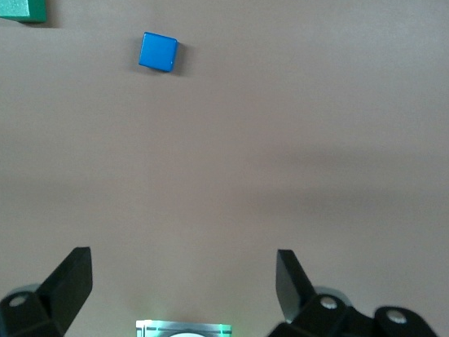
If the photo were rotated 180 degrees, which side of the blue cube seen at (158,47) would the green cube seen at (20,0) be on, right or left?
[A] right [B] left
A
In a swap of the blue cube seen at (158,47) and the green cube seen at (20,0), is the green cube seen at (20,0)'s trip across the image toward the left or right?
[A] left [B] right
B
